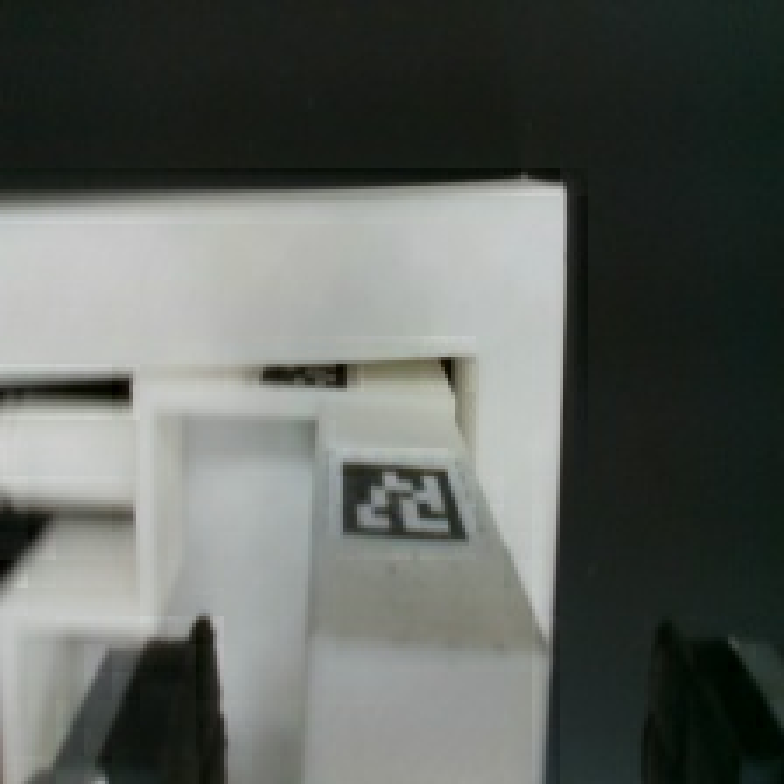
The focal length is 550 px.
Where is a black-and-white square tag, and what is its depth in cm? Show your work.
Position in the image: (397, 502)
Edges: (346, 498), (457, 505)
Apparent size = √((457 - 346)² + (505 - 498)²) = 111 px
Actual size ≈ 1.9 cm
Depth = focal length × actual size / apparent size = 550 × 1.9 / 111 = 9.4 cm
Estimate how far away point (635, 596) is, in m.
0.168
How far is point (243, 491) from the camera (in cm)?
14.8
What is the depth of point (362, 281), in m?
0.117
